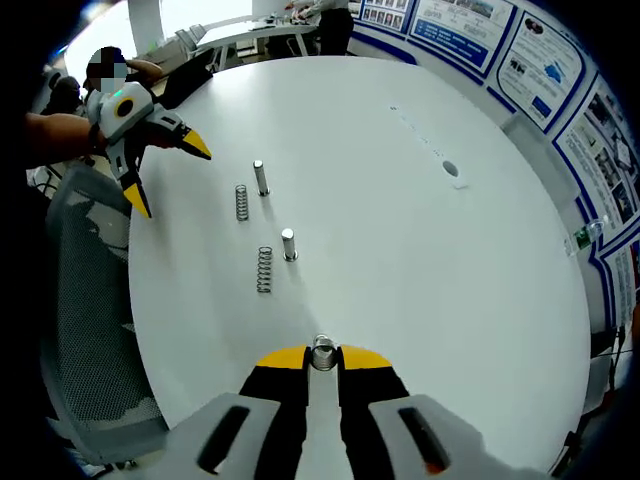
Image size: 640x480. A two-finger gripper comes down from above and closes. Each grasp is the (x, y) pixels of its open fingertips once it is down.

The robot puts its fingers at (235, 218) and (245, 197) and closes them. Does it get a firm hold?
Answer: No

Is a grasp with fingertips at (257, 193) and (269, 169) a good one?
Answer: Yes

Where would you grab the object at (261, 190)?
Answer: [[256, 189], [265, 171]]

